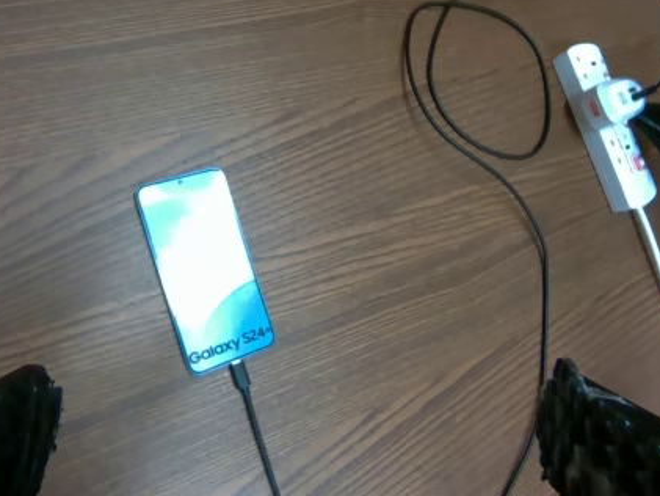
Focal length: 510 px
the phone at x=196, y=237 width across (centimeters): 7
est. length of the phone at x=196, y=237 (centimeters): 16
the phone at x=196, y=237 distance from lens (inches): 17
